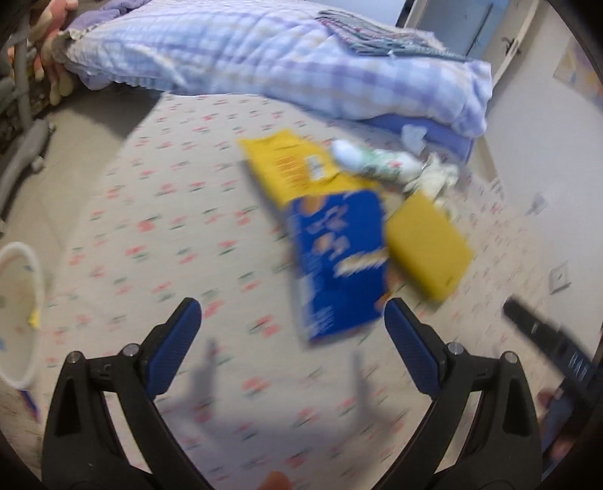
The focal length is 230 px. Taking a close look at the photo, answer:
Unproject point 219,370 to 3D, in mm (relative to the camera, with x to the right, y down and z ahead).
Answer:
(-49, 90, 133)

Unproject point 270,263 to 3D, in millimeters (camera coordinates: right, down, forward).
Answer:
(-17, 20, 178)

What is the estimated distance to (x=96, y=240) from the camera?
159 mm

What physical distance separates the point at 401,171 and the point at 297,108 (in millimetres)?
165

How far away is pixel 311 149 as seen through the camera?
0.660 ft

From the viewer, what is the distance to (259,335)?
150mm

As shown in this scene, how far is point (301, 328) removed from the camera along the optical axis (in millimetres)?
158

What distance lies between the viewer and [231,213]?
0.191 meters

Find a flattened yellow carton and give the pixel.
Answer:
[290,162]

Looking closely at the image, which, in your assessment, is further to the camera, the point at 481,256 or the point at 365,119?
the point at 365,119

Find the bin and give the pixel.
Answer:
(17,313)

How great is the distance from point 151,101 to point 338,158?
3.180 ft

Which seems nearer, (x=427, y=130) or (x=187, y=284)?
(x=187, y=284)

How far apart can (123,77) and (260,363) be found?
30.93 inches

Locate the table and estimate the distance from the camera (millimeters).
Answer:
(158, 234), 170 millimeters

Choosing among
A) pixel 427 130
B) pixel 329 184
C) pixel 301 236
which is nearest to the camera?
pixel 301 236

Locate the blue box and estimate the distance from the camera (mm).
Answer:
(339, 260), 137 mm

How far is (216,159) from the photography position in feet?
0.713

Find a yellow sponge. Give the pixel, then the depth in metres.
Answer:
(428, 245), 0.171 metres

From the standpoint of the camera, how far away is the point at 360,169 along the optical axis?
8.60 inches

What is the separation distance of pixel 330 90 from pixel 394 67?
8.9cm

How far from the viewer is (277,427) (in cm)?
11.9
